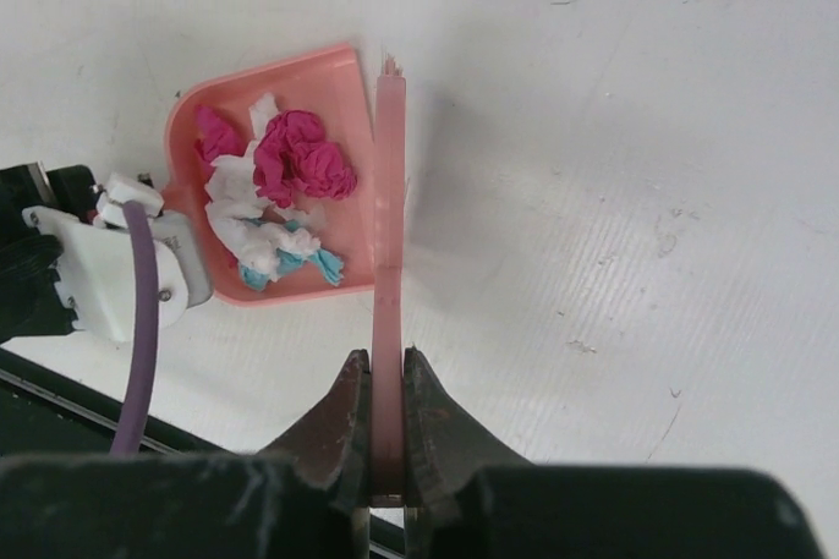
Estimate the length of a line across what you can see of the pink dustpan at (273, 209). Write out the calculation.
True size ≈ 14.8 cm
Edge pixels: (253, 69), (286, 301)
Size in the image = √((286 - 253)² + (301 - 69)²) = 234 px
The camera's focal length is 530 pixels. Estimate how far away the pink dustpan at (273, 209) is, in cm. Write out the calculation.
Distance = focal length × true size / size in the image = 530 × 14.8 / 234 = 33.5 cm
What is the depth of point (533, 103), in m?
0.30
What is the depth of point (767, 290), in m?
0.29
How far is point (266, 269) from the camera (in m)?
0.34
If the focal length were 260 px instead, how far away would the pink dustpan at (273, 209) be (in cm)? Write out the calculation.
Distance = focal length × true size / size in the image = 260 × 14.8 / 234 = 16.4 cm
